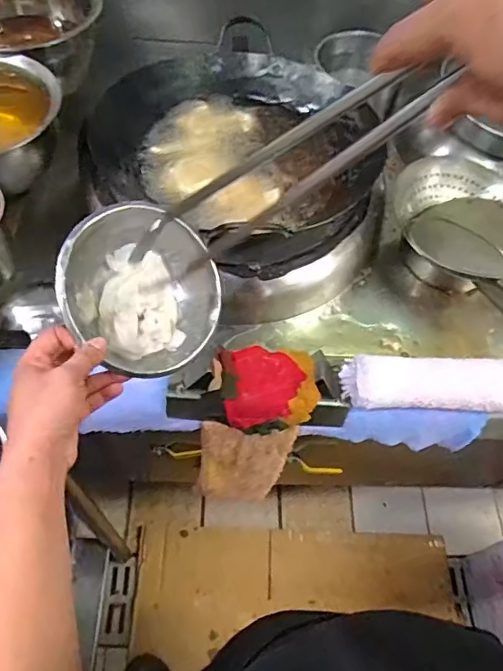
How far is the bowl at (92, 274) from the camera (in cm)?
53.3
